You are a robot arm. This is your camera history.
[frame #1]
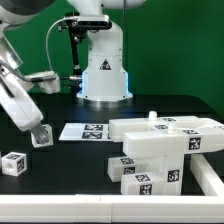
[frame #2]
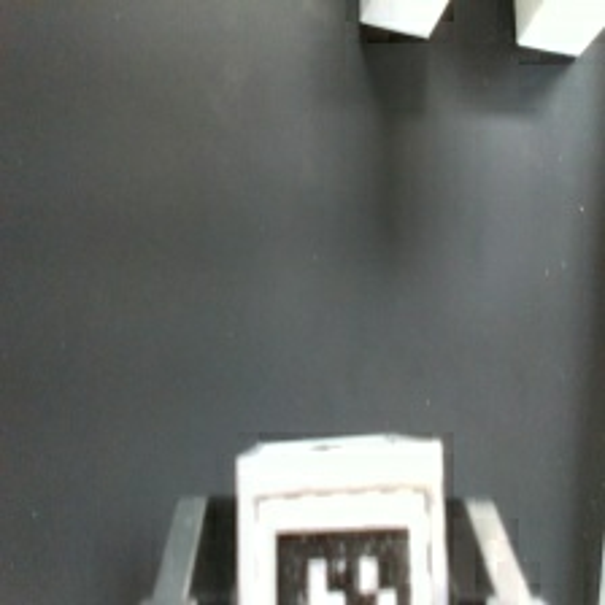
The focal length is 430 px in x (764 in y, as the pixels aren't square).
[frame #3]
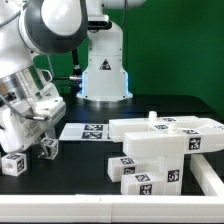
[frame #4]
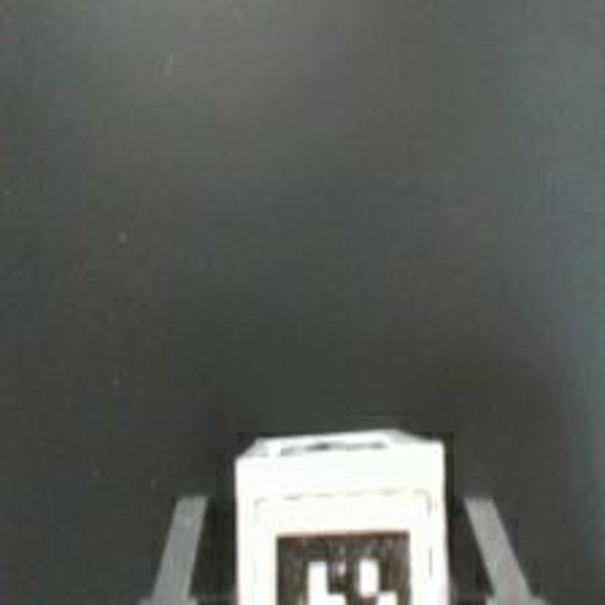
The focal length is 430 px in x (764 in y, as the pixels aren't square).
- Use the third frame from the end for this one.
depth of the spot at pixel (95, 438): 14.5 cm
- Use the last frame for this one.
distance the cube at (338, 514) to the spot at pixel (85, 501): 6.7 cm
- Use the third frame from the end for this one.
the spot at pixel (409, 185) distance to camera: 17.1 cm
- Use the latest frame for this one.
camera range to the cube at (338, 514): 6.4 cm
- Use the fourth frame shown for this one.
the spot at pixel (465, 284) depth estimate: 9.2 cm
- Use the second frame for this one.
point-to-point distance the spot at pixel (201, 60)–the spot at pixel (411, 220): 9.0 cm
